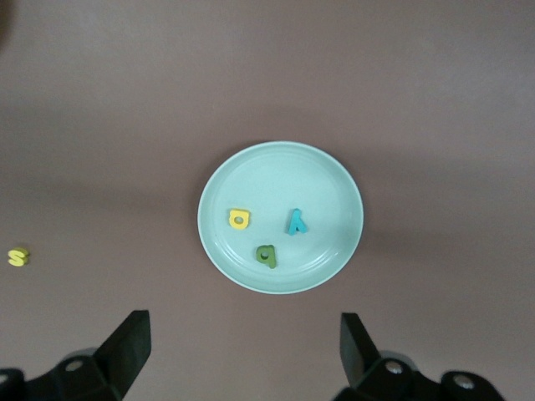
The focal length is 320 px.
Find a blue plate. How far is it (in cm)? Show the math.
Pixel: (270, 180)
Endpoints: (197, 217), (362, 217)
Size in the image = 362 - 197 = 165 px
Real size ≈ 19.7 cm
Distance = focal length × real size / size in the image = 320 × 19.7 / 165 = 38.2 cm
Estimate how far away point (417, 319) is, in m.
0.462
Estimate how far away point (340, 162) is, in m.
0.390
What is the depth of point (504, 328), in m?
0.466
